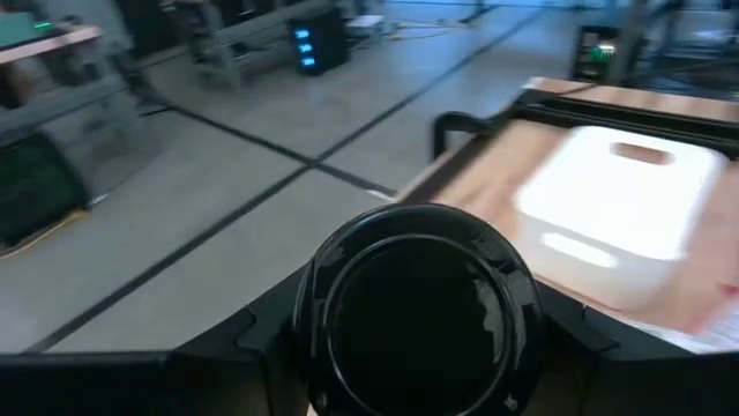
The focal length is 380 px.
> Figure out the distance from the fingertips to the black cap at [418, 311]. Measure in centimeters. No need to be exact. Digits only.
4
